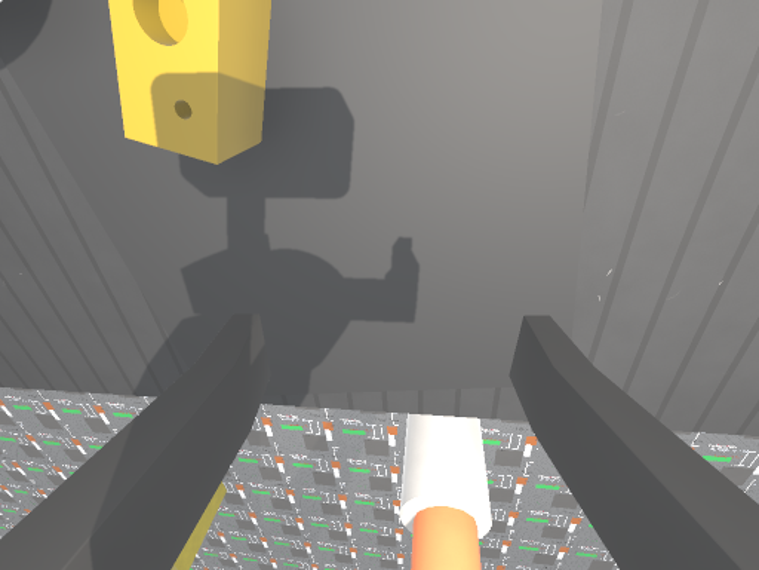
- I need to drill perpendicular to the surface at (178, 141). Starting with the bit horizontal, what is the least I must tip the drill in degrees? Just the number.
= 90
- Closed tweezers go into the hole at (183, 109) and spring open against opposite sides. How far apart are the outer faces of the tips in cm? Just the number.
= 0.8
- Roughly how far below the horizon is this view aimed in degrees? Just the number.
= 57
